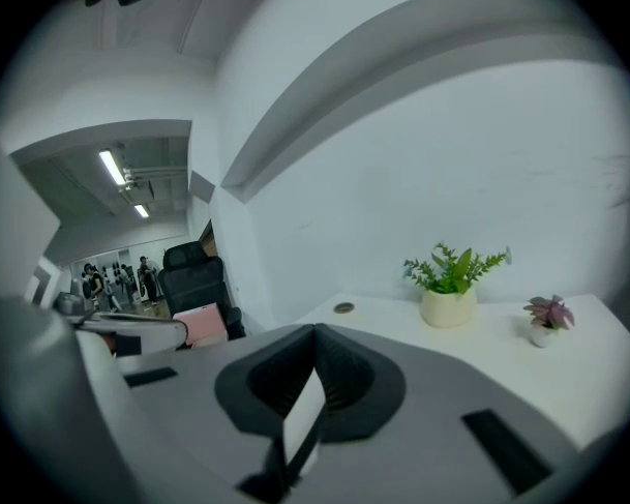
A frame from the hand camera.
| real distance the potted green plant near (450, 284) to point (245, 227) | 112 cm |
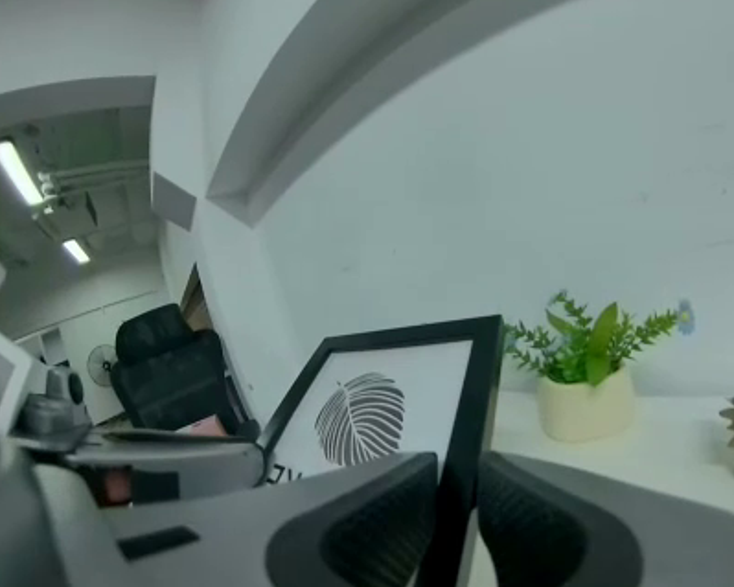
| real distance the cream pot near (589, 409) to point (528, 207) | 28 cm |
